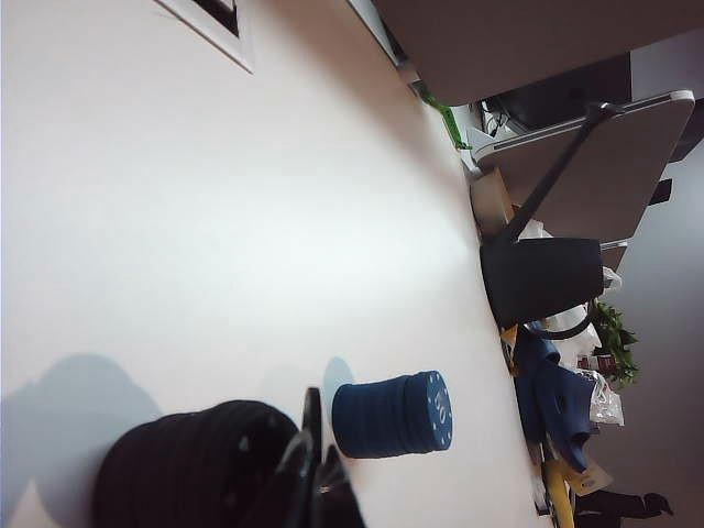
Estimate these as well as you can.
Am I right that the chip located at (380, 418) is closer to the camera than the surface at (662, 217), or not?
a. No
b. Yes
b.
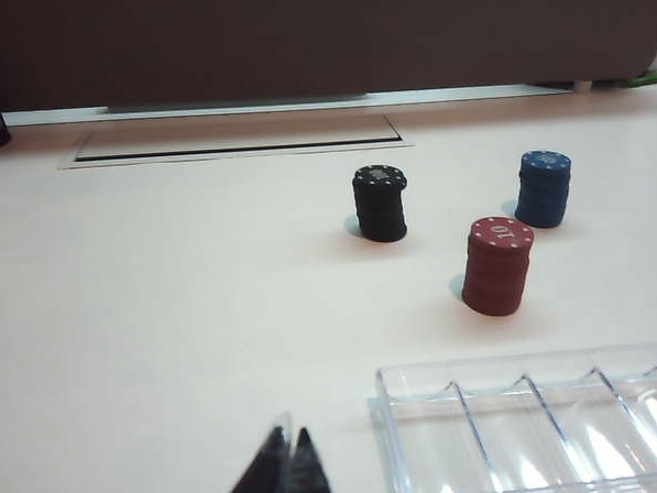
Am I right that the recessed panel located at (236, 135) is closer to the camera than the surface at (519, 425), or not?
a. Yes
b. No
b.
